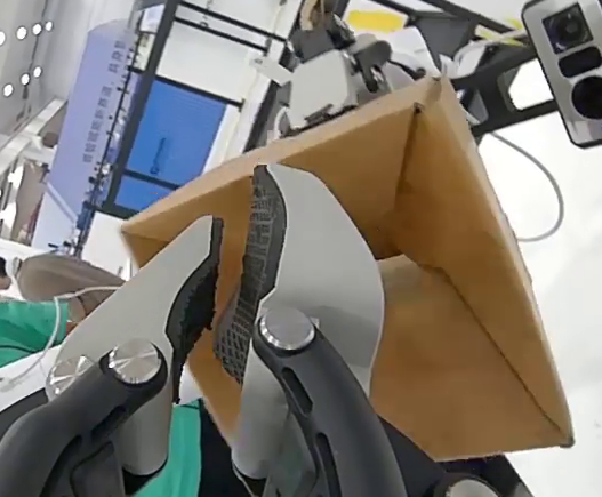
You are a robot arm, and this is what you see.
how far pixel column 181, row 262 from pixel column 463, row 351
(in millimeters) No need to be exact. Roughly 101 mm
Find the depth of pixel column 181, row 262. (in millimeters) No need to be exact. Roughly 108 mm
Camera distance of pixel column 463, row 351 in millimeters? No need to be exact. Roughly 175 mm
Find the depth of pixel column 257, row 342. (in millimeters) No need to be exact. Roughly 90 mm
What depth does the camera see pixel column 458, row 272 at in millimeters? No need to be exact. Roughly 167 mm
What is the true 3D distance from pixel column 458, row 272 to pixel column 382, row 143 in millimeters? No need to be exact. Roughly 44 mm
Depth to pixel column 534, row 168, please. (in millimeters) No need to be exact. Roughly 624 mm
